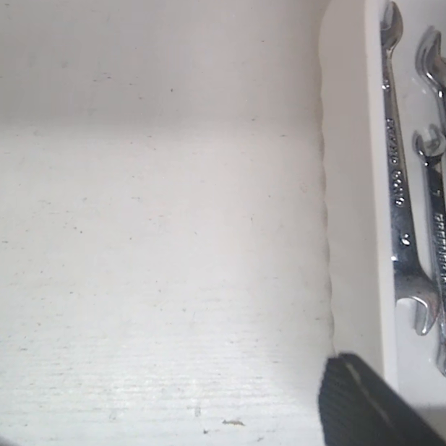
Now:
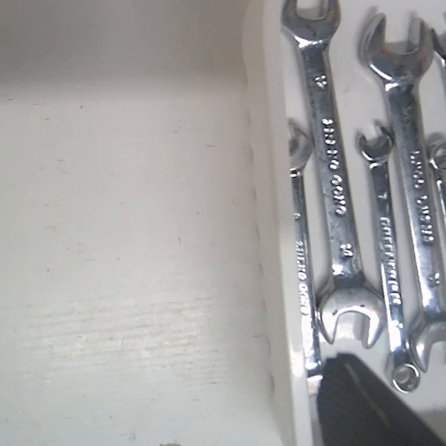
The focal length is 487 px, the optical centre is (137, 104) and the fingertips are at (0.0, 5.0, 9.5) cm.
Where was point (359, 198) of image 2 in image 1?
[416, 193]
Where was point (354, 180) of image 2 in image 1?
[412, 176]
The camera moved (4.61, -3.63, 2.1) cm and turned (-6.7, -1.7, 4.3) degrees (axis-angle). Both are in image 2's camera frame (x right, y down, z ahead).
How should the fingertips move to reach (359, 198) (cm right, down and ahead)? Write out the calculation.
In image 1: (416, 193)
Lens distortion: small
With the camera's turn undone = (416, 193) rotated by (6.7, 1.7, -4.3) degrees = (436, 115)
Disparity in y = 115 - 198 = -83 px
Pixels from centre = 115 - 104 = 11 px
Depth = (focal length × move down - pixels from centre × move ahead) / disparity = (487 × (-3.63) - 11 × 2.1) / (-83) = (-1767.81 - 23.1) / (-83) = -1790.91 / (-83) = 21.6 cm
Right of the camera ≈ 9.9 cm
Down from the camera ≈ 3.9 cm
From the fingertips = (right, down, depth) - fingertips = (9.9, 3.9, 21.6) - (0.0, 5.0, 9.5) = (9.9, -1.1, 12.1) cm
Between the fingers? no
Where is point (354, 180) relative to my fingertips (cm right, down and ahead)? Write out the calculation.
In image 1: (412, 176)
Lens distortion: small
With the camera's turn undone = (412, 176) rotated by (6.7, 1.7, -4.3) degrees = (432, 98)
Disparity in y = 98 - 180 = -82 px
Pixels from centre = 98 - 104 = -6 px
Depth = (focal length × move down - pixels from centre × move ahead) / disparity = (487 × (-3.63) - (-6) × 2.1) / (-82) = (-1767.81 - (-12.6)) / (-82) = -1755.21 / (-82) = 21.4 cm
Right of the camera ≈ 9.6 cm
Down from the camera ≈ 3.2 cm
From the fingertips = (right, down, depth) - fingertips = (9.6, 3.2, 21.4) - (0.0, 5.0, 9.5) = (9.6, -1.8, 11.9) cm
Between the fingers? no
